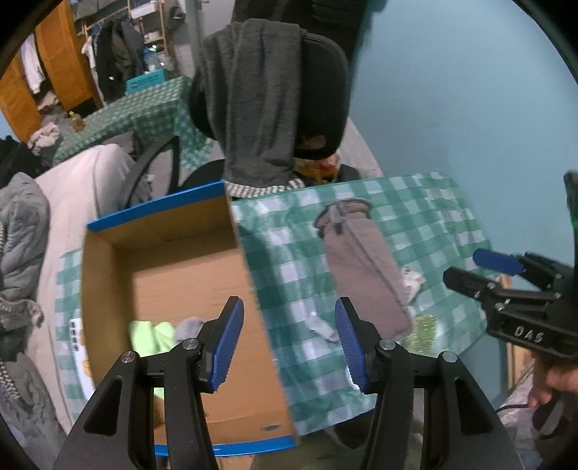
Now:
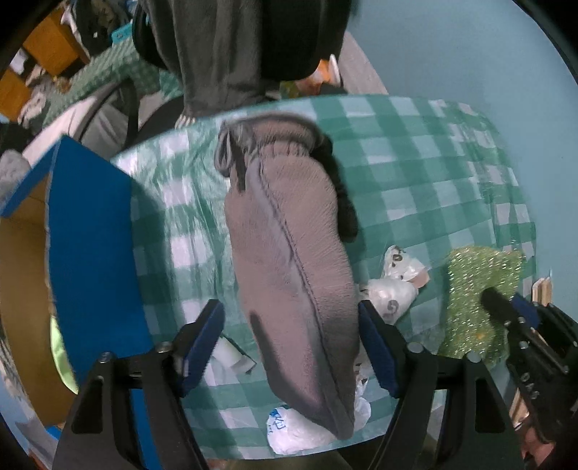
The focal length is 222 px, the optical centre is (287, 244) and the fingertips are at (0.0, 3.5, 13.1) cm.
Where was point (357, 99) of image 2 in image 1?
[373, 182]
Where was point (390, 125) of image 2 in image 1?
[392, 197]
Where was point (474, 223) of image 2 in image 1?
[444, 246]
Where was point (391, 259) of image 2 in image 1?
[404, 271]
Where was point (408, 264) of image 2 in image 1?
[414, 273]
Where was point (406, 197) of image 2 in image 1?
[404, 237]
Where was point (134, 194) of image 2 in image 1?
[244, 235]
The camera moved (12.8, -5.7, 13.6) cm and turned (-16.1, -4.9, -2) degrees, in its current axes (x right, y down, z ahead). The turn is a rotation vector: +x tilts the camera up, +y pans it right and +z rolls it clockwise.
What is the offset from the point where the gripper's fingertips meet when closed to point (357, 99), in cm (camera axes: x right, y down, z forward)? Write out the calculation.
Match in image 1: (373, 182)
Lens distortion: noticeable, but triangulation still works here
Without the rotation = (373, 182) rotated by (16.1, 4.9, 2) degrees = (413, 106)
Shift in x = 413 - 357 = 56 px
Pixels from centre = 413 - 287 = 126 px
Depth = (focal length × move right - pixels from centre × move ahead) / shift = (222 × 12.8 - 126 × 13.6) / 56 = (2841.6 - 1713.6) / 56 = 1128 / 56 = 20.1 cm
Right of the camera ≈ 7.9 cm
Down from the camera ≈ -16.1 cm
From the fingertips = (right, down, depth) - fingertips = (7.9, -16.1, 20.1) - (0.0, 3.5, 13.1) = (7.9, -19.6, 7.0) cm
If I closed now, would that point be between the fingertips? no
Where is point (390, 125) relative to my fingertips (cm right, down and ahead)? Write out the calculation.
Match in image 1: (392, 197)
Lens distortion: noticeable, but triangulation still works here
Without the rotation = (392, 197) rotated by (16.1, 4.9, 2) degrees = (433, 126)
Shift in x = 433 - 390 = 43 px
Pixels from centre = 433 - 287 = 146 px
Depth = (focal length × move right - pixels from centre × move ahead) / shift = (222 × 12.8 - 146 × 13.6) / 43 = (2841.6 - 1985.6) / 43 = 856 / 43 = 19.9 cm
Right of the camera ≈ 11.3 cm
Down from the camera ≈ -13.0 cm
From the fingertips = (right, down, depth) - fingertips = (11.3, -13.0, 19.9) - (0.0, 3.5, 13.1) = (11.3, -16.5, 6.8) cm
If I closed now, would that point be between the fingertips? no
